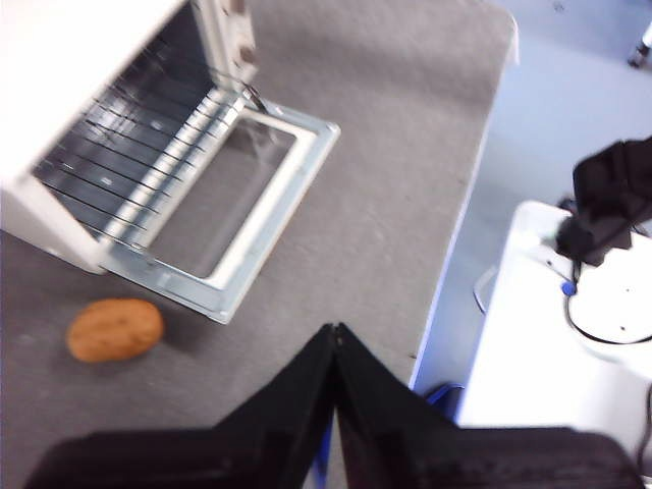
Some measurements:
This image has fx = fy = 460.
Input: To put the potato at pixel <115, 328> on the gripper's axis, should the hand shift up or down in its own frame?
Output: down
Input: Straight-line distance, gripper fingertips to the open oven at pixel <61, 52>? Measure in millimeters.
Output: 444 mm
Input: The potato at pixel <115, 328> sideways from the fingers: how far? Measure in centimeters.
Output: 22.4 cm left
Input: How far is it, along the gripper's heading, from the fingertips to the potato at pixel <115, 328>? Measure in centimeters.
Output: 31.0 cm
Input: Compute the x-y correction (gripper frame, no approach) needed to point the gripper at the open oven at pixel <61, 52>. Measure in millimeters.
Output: 251 mm left, then 88 mm up
